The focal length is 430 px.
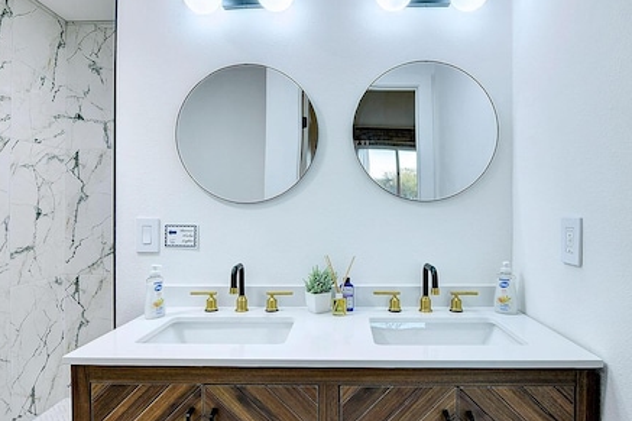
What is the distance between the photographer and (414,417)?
1.08 m

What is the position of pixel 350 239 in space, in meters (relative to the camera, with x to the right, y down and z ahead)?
(0.14, 0.12, 1.74)

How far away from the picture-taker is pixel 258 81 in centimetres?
179

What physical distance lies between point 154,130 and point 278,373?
1.15 m

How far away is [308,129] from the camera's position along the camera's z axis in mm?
1765

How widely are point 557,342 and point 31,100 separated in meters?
2.97

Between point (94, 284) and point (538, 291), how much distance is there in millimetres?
2703

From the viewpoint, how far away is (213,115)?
1.79m

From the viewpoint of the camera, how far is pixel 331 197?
5.75ft

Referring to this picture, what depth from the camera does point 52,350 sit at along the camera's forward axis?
2763 mm

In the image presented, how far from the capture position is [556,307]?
131 centimetres

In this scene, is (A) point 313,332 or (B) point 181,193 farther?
(B) point 181,193

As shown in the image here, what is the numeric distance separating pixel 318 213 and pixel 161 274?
65 cm

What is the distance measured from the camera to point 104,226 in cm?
296

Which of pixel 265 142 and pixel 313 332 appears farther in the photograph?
pixel 265 142

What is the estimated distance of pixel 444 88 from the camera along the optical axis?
1.74 m

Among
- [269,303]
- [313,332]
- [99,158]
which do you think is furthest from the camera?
[99,158]

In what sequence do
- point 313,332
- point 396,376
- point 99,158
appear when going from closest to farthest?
point 396,376 < point 313,332 < point 99,158

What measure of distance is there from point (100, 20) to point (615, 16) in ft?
9.74

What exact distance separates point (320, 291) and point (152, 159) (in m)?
0.85

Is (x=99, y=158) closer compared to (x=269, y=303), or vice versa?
(x=269, y=303)

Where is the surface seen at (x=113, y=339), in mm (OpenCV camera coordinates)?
(-606, 392, 1320)

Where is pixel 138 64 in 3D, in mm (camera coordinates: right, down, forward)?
(-698, -570, 1834)
